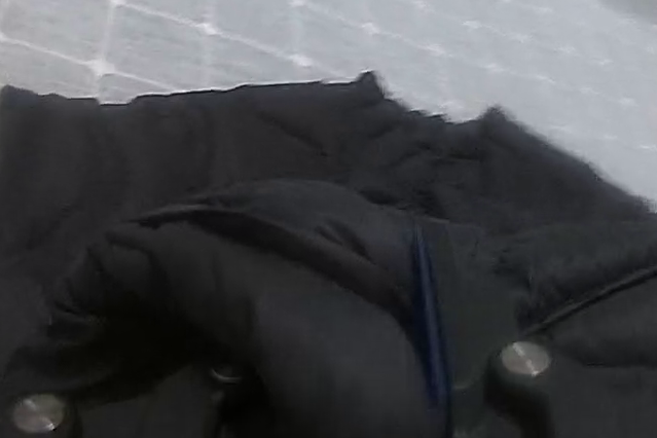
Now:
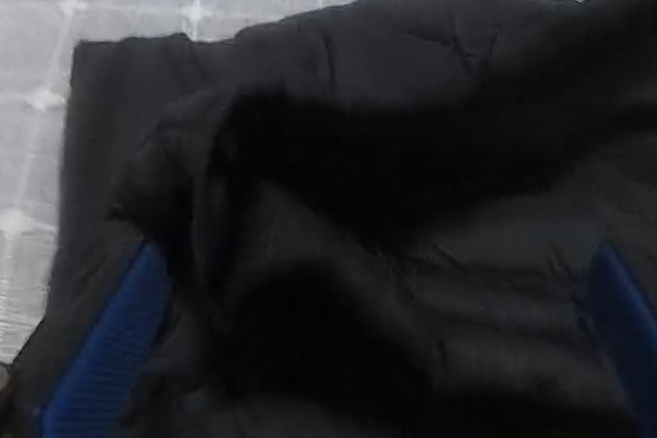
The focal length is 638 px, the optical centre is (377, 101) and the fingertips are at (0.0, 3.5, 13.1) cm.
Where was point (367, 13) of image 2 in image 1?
[243, 102]
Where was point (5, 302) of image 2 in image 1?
out of view
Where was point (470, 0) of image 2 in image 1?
[332, 105]
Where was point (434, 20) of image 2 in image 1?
[298, 117]
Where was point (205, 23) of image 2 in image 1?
[106, 79]
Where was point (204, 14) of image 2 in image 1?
[106, 71]
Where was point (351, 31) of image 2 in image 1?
[228, 116]
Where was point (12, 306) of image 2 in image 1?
out of view
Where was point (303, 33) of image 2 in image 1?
[190, 111]
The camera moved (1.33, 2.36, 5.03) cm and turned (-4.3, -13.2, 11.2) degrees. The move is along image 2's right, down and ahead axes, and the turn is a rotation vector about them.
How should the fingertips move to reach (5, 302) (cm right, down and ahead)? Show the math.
Match in image 1: out of view, so can't triangulate
Depth by eye ≈ 19.9 cm
Right of the camera ≈ -13.8 cm
Down from the camera ≈ 7.5 cm
From the fingertips = (right, down, depth) - fingertips = (-13.8, 7.5, 19.9) - (0.0, 3.5, 13.1) = (-13.8, 4.0, 6.8) cm
Between the fingers? no
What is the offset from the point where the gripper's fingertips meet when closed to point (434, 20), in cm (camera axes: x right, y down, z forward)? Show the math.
Match in image 1: (298, 117)
Lens distortion: small
With the camera's turn undone = (298, 117) rotated by (4.3, 13.2, -11.2) degrees = (445, 70)
Disparity in y = 70 - 20 = 50 px
Pixels from centre = 70 - 101 = -31 px
Depth = (focal length · move down - pixels from centre · move ahead) / disparity = (638 · 2.36 - (-31) · 5.03) / 50 = (1505.68 - (-155.93)) / 50 = 1661.61 / 50 = 33.2 cm
Right of the camera = (x - centre x) · depth / focal length = (434 - 377) · 33.2 / 638 = 3.0 cm
Down from the camera = (y - centre y) · depth / focal length = (20 - 101) · 33.2 / 638 = -4.2 cm
From the fingertips = (right, down, depth) - fingertips = (3.0, -4.2, 33.2) - (0.0, 3.5, 13.1) = (3.0, -7.7, 20.1) cm
Between the fingers? no
